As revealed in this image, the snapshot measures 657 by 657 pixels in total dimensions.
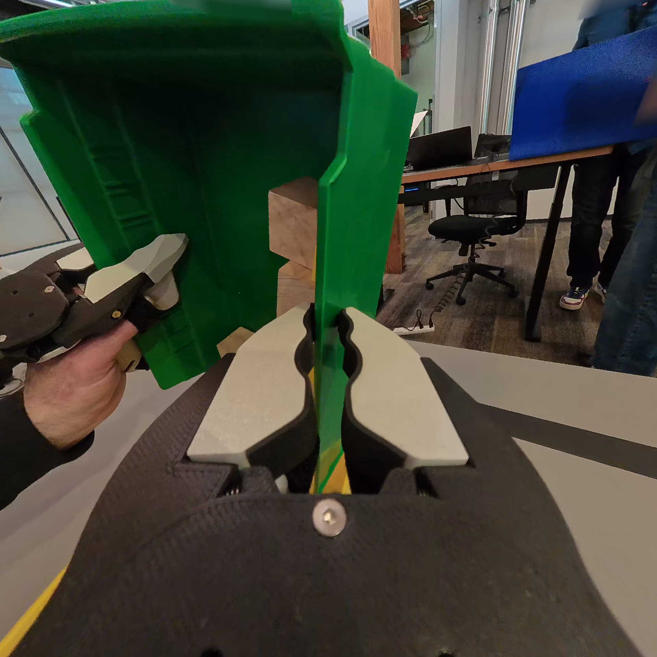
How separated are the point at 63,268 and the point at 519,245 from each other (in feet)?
12.32

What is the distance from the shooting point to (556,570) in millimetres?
47

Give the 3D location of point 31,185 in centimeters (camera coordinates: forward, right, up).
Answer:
(376.9, -405.9, 195.3)

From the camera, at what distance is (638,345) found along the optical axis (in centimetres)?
109.6

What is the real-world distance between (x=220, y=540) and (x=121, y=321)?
22.9cm

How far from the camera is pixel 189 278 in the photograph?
0.27 meters

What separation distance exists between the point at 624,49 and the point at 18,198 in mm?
5859

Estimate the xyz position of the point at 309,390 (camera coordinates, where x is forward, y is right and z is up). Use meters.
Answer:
(0.080, -0.006, -0.018)

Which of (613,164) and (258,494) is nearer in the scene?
(258,494)

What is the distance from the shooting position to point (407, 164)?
1.80 metres

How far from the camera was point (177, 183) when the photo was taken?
233 millimetres

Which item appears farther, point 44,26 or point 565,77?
point 565,77

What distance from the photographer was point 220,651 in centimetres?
3.6

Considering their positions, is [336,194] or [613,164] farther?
[613,164]

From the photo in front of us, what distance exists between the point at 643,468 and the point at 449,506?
1.447 feet

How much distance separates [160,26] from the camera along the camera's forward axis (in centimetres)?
10.4

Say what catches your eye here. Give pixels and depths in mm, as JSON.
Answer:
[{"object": "green box", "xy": [170, 142], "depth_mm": 218}, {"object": "office chair", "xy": [473, 234], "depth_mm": 1923}, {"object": "desk", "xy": [498, 163], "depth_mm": 1178}, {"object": "standing person", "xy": [604, 213], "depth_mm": 1554}, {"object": "blue board", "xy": [583, 96], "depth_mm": 958}]

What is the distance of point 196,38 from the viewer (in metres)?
0.11
